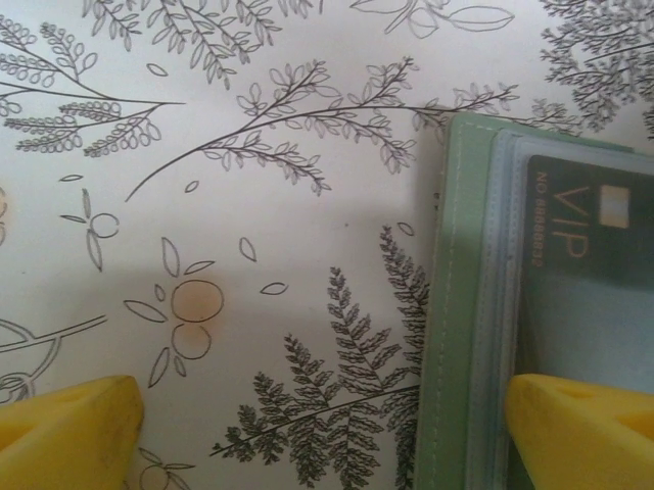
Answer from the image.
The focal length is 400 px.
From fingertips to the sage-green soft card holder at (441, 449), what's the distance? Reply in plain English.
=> The Euclidean distance from the gripper fingertips to the sage-green soft card holder at (441, 449) is 1.2 inches.
